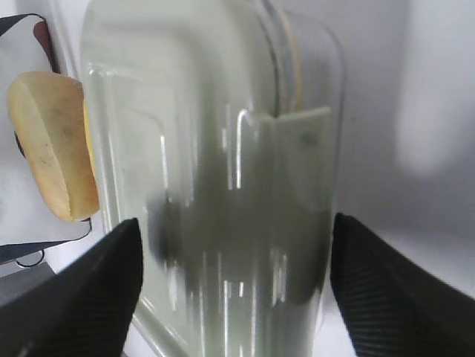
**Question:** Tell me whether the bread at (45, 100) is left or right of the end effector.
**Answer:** From what I can see, left.

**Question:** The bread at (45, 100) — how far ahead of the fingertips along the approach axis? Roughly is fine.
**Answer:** That'd be 0.16 metres.

